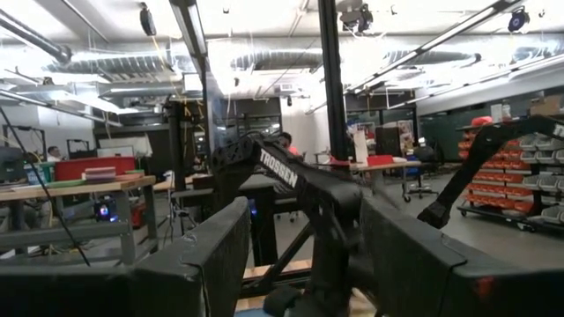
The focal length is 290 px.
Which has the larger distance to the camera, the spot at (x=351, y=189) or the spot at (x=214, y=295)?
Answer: the spot at (x=351, y=189)
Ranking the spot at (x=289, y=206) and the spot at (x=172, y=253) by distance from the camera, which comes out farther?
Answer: the spot at (x=289, y=206)
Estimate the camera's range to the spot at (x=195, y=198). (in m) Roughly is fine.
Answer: 1.21 m
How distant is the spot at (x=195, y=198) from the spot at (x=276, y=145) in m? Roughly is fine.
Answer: 0.83 m
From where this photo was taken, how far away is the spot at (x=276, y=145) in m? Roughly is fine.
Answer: 0.48 m
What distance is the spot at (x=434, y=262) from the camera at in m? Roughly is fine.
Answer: 0.06 m
